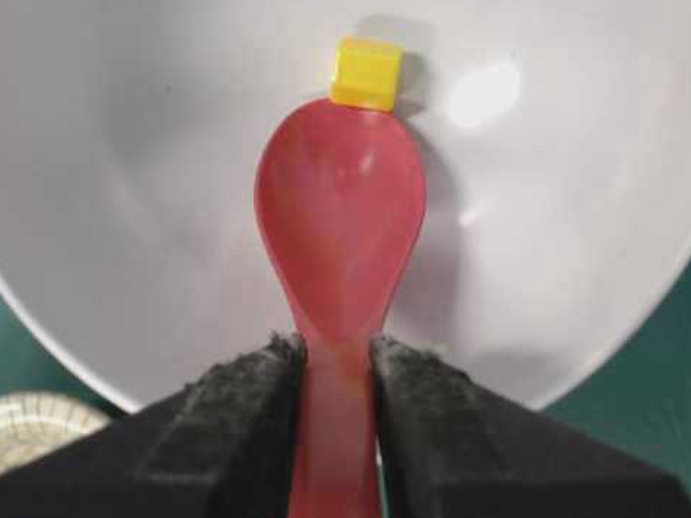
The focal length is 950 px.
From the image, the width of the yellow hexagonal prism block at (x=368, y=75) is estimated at 0.014 m.
